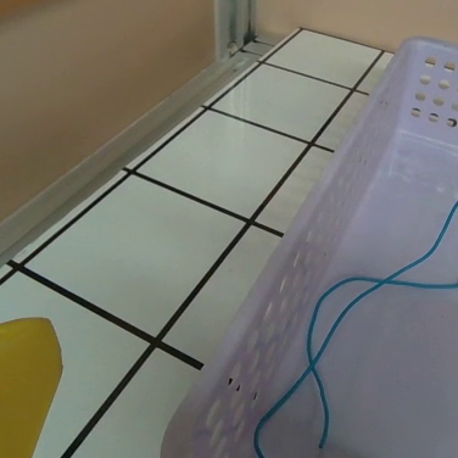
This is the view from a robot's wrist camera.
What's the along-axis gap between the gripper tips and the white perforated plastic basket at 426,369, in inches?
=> 4.2
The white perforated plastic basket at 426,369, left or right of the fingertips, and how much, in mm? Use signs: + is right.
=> +68
